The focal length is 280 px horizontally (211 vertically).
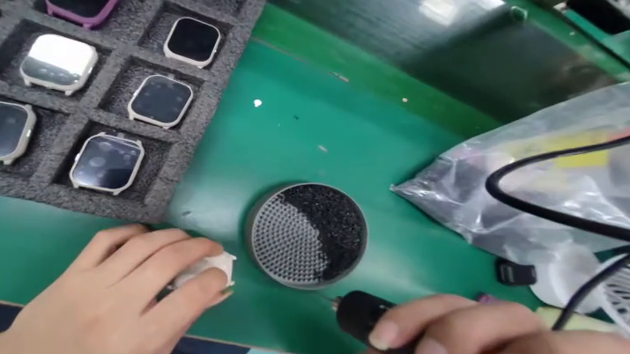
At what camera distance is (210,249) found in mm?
196

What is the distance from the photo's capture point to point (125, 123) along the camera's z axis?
0.512 feet

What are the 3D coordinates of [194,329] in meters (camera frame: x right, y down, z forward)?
(-0.105, 0.176, 0.241)

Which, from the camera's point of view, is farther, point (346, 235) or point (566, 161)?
point (566, 161)

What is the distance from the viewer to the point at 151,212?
0.537ft

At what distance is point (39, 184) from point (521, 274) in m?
0.500

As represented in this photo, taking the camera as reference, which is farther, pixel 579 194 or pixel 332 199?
pixel 579 194

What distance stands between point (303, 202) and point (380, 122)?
0.161 m

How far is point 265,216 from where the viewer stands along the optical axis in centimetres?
24.6

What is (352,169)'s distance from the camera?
1.022 ft

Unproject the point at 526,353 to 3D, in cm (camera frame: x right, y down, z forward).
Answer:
(7.2, 8.4, 13.7)

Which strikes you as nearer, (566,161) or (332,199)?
(332,199)

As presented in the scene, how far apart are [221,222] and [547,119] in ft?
1.041

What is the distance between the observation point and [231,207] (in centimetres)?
24.0

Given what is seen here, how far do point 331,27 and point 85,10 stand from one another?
10.32 inches

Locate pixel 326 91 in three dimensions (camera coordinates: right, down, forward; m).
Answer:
(0.011, -0.122, 0.307)

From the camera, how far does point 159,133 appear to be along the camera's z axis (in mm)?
168

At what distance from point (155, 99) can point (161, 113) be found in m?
0.014

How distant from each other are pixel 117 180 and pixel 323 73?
25.6 cm

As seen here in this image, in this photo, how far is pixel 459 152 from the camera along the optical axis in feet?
1.170

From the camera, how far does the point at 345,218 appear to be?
0.914ft
